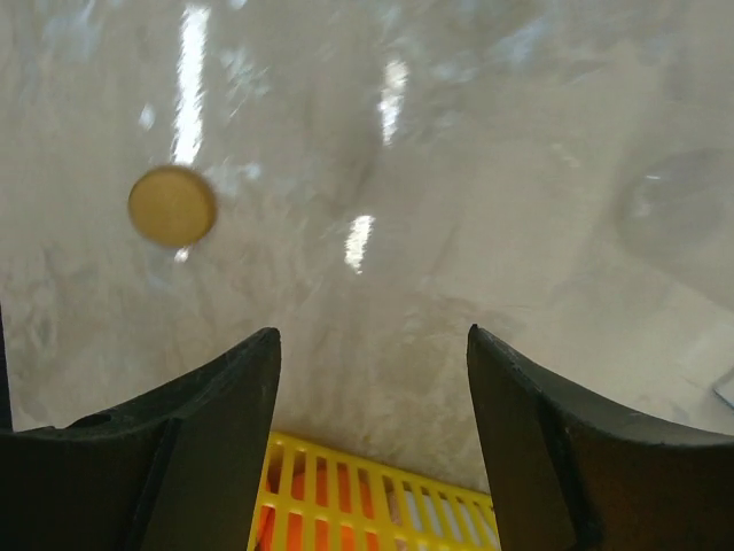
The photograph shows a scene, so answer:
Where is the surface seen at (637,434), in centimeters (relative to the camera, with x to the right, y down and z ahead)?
(3.6, 2.1, 6.2)

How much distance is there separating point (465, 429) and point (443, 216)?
0.511 feet

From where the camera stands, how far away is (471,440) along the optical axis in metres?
0.320

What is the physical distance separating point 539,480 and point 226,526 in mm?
66

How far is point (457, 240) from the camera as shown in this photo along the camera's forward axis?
10.14 inches

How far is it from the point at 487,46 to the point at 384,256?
0.118 metres

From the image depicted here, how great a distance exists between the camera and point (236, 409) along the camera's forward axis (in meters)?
0.103

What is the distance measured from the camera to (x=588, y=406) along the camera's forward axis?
82 millimetres

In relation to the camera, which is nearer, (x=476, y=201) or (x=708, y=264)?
(x=476, y=201)

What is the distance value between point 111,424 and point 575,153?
0.816 feet

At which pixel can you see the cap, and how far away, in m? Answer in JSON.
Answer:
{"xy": [172, 207], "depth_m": 0.222}

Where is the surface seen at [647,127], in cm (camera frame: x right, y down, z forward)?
(14.8, -8.4, 24.4)

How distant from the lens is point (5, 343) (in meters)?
0.251

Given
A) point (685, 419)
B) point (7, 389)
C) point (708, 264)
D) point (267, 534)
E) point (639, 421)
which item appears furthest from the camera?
point (685, 419)

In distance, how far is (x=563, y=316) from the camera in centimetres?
28.7

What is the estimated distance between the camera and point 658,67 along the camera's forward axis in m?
0.232

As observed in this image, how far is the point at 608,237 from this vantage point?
0.880ft
